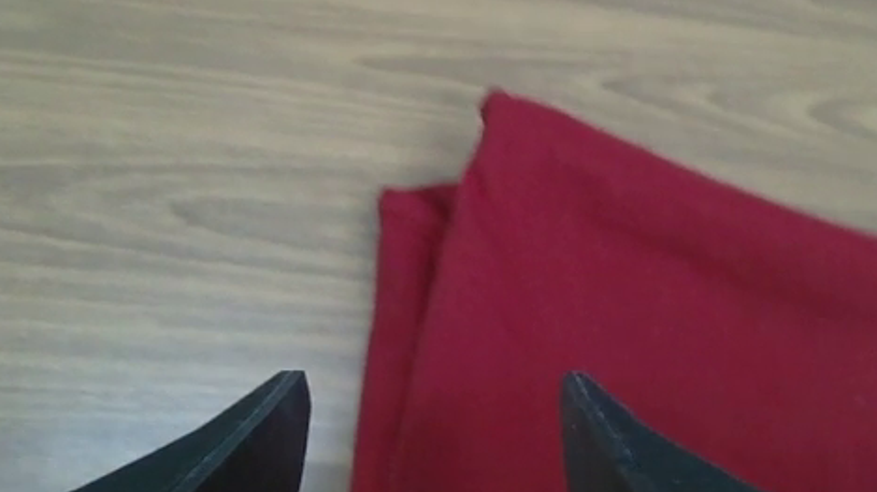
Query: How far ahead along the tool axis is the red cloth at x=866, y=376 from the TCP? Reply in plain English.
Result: The axial distance from the jaws to the red cloth at x=866, y=376 is 7.3 cm.
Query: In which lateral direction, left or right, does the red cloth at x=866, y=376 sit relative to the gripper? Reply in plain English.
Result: To bring the tool in line with the red cloth at x=866, y=376, nudge it right.
